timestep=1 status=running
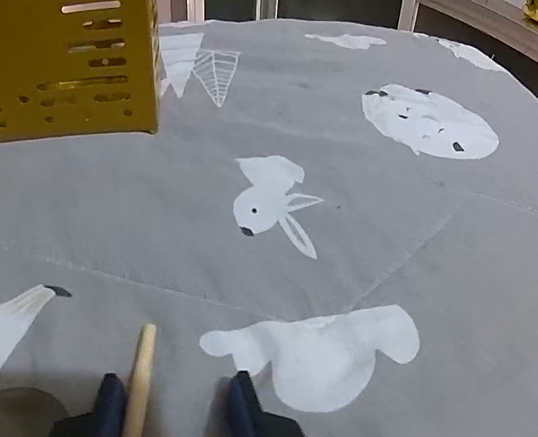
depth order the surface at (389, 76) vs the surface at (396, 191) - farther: surface at (389, 76)
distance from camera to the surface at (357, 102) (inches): 11
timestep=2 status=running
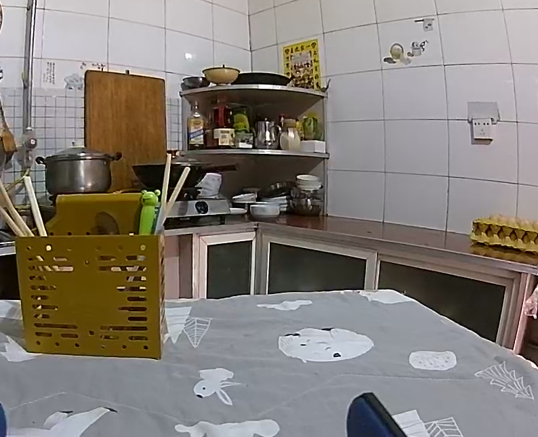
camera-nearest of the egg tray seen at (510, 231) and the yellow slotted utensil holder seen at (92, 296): yellow slotted utensil holder
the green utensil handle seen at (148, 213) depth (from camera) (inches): 18
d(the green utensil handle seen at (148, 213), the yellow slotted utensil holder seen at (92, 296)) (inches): 4
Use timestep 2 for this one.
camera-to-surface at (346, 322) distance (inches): 21
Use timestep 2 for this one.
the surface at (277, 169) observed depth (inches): 91
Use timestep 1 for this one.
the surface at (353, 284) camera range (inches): 6
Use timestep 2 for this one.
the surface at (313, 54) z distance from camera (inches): 85
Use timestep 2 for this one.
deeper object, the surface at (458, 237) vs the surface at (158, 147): surface at (158, 147)
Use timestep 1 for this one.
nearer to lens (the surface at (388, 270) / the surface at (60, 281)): surface at (60, 281)
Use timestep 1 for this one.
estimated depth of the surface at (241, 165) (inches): 8
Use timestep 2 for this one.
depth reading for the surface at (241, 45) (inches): 95
